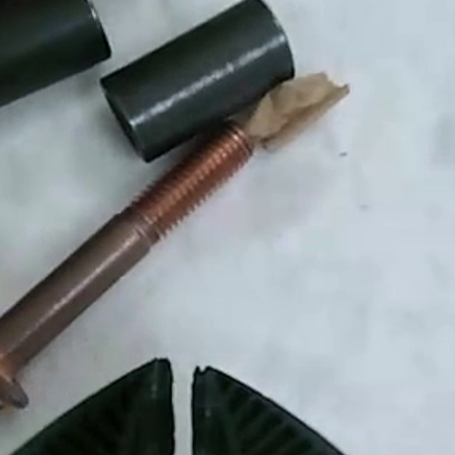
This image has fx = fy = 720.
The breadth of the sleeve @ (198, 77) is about 0.7 inches.
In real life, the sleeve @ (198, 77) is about 1.4 inches long.
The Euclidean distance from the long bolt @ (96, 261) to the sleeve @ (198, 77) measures 1.6 inches.
